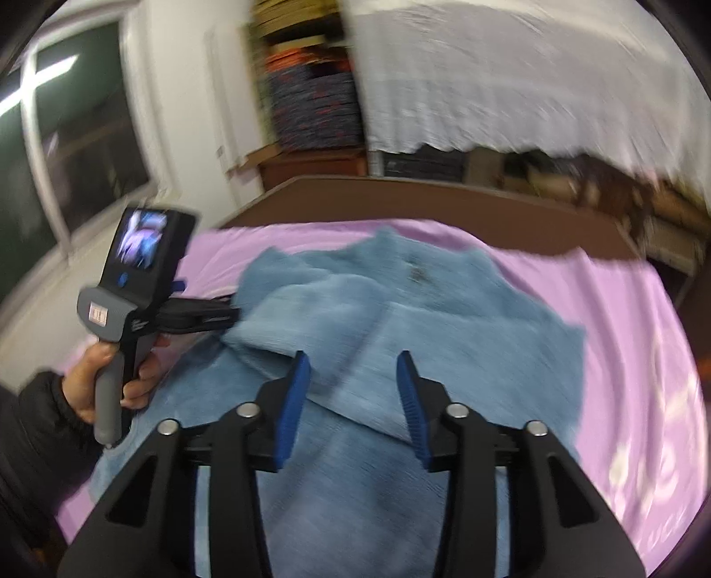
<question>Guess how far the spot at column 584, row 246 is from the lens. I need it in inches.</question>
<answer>The spot at column 584, row 246 appears at a camera distance of 13.7 in.</answer>
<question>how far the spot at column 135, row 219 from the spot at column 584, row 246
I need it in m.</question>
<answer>The vector from the spot at column 135, row 219 to the spot at column 584, row 246 has a length of 0.618 m.</answer>
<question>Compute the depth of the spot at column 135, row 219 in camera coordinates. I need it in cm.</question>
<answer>Measured from the camera, the spot at column 135, row 219 is 16.5 cm away.</answer>
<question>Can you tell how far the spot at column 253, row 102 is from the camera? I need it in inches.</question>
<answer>The spot at column 253, row 102 appears at a camera distance of 45.5 in.</answer>
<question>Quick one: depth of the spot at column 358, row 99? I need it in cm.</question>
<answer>From where the picture was taken, the spot at column 358, row 99 is about 106.8 cm away.</answer>
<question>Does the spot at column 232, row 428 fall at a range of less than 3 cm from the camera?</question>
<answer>Nope</answer>
